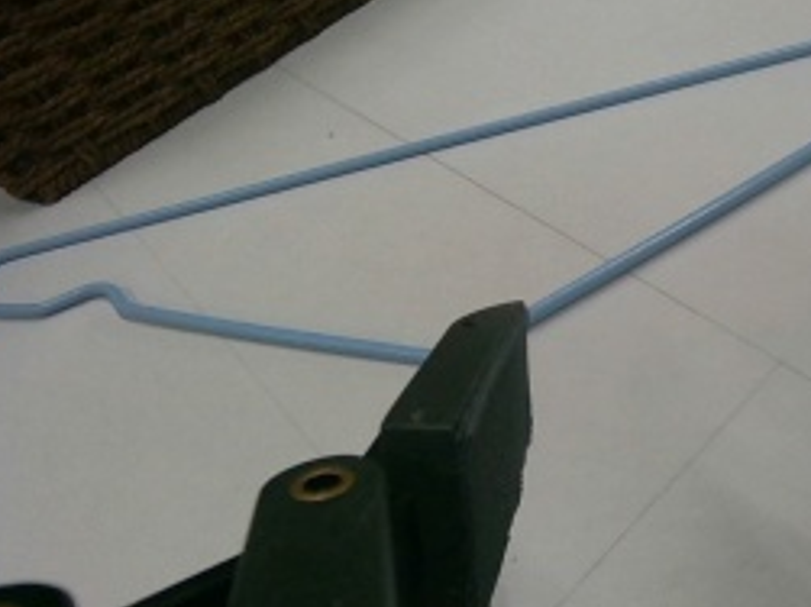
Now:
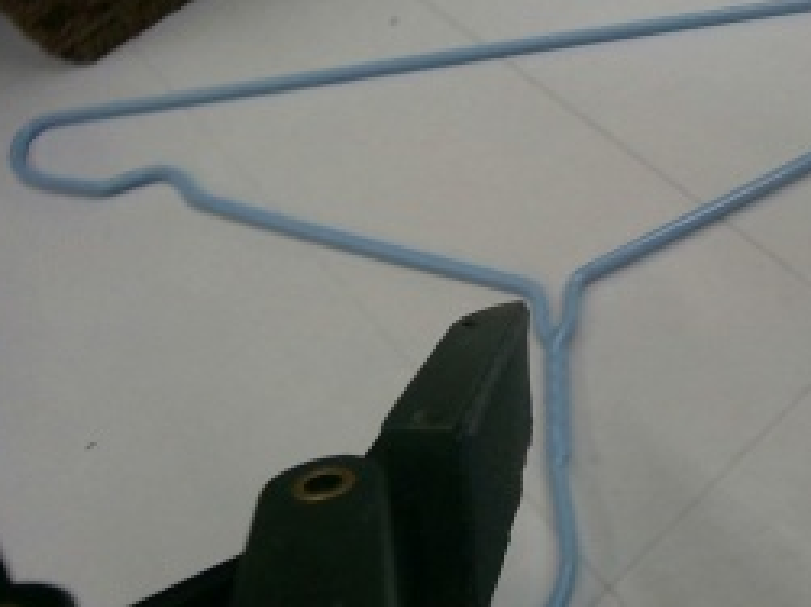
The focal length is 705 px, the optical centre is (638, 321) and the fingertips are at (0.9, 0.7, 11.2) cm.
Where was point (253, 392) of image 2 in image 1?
[156, 491]
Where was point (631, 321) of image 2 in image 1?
[548, 373]
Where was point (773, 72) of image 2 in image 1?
[680, 135]
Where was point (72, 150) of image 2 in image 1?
[22, 279]
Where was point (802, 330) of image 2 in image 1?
[712, 372]
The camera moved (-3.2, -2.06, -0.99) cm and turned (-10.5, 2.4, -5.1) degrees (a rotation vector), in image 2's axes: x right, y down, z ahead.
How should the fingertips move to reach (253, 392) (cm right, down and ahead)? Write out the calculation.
Match in image 1: (156, 491)
Lens distortion: small
With the camera's turn undone = (156, 491) rotated by (10.5, -2.4, 5.1) degrees = (115, 317)
Shift in x = 115 − 253 = -138 px
Pixels from centre = 115 − 638 = -523 px
Depth = (focal length × move right − pixels from centre × move ahead) / shift = (705 × (-3.2) − (-523) × (-0.99)) / (-138) = (-2256 − 517.77) / (-138) = -2773.77 / (-138) = 20.1 cm
Right of the camera = (x − centre x) × depth / focal length = (253 − 638) × 20.1 / 705 = -11.0 cm
Down from the camera = (y − centre y) × depth / focal length = (392 − 321) × 20.1 / 705 = 2.0 cm
From the fingertips = (right, down, depth) − fingertips = (-11.0, 2.0, 20.1) − (0.9, 0.7, 11.2) = (-11.9, 1.3, 8.9) cm
Is that point where the fingertips would close? no
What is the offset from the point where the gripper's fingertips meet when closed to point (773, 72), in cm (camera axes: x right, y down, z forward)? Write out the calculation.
Match in image 1: (680, 135)
Lens distortion: small
With the camera's turn undone = (680, 135) rotated by (10.5, -2.4, 5.1) degrees = (676, -8)
Shift in x = 676 − 773 = -97 px
Pixels from centre = 676 − 638 = 38 px
Depth = (focal length × move right − pixels from centre × move ahead) / shift = (705 × (-3.2) − 38 × (-0.99)) / (-97) = (-2256 − (-37.62)) / (-97) = -2218.38 / (-97) = 22.9 cm
Right of the camera = (x − centre x) × depth / focal length = (773 − 638) × 22.9 / 705 = 4.4 cm
Down from the camera = (y − centre y) × depth / focal length = (72 − 321) × 22.9 / 705 = -8.1 cm
From the fingertips = (right, down, depth) − fingertips = (4.4, -8.1, 22.9) − (0.9, 0.7, 11.2) = (3.5, -8.8, 11.7) cm
Is that point where the fingertips would close? no
